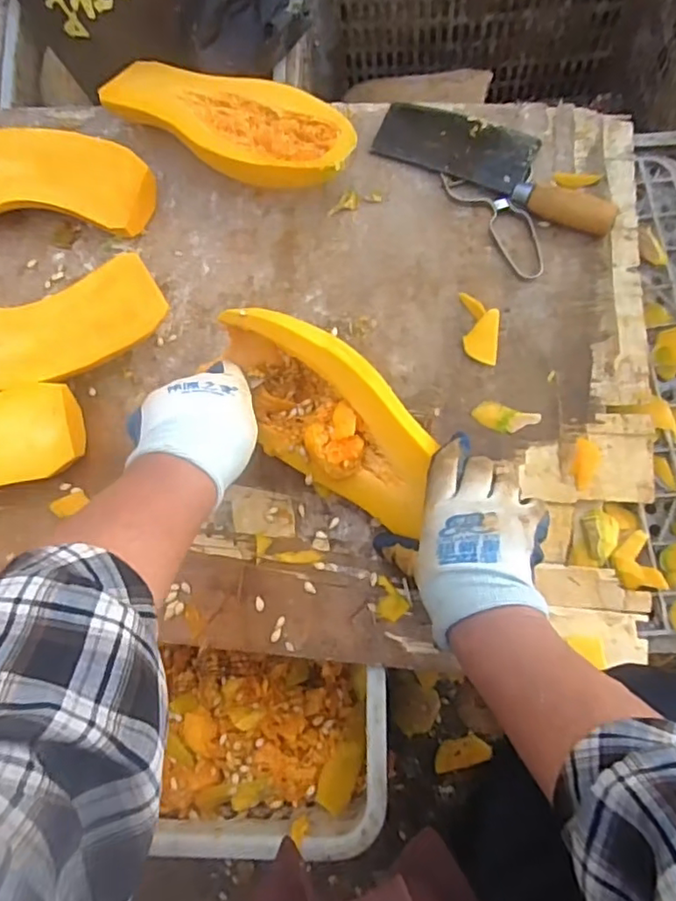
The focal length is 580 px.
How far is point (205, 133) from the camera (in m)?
0.603
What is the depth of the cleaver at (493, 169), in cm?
62.3
